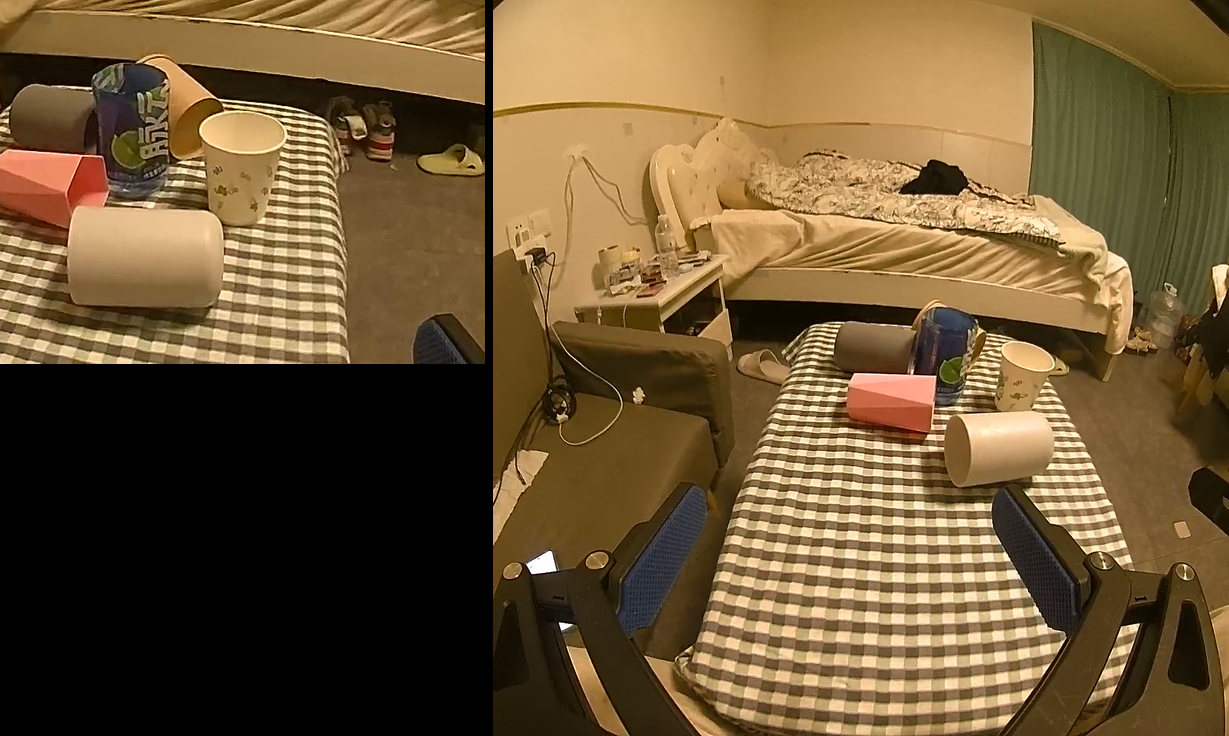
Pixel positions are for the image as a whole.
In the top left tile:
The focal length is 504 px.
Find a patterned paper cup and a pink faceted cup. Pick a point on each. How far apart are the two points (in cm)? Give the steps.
Patterned paper cup: at (241, 168), depth ≈ 39.6 cm
Pink faceted cup: at (47, 187), depth ≈ 38.7 cm
Difference across the image ≈ 15.5 cm
Depth difference = 39.6 - 38.7 = 0.9 cm
Distance = sqrt(difference across the image^2 + depth difference^2) = sqrt(15.5^2 + 0.9^2) = 15.5 cm
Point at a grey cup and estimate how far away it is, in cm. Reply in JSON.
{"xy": [51, 117], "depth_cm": 47.2}
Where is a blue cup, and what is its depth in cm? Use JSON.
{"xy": [135, 142], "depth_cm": 42.6}
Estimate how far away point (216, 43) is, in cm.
133.8
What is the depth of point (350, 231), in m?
1.201
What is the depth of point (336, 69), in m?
1.322
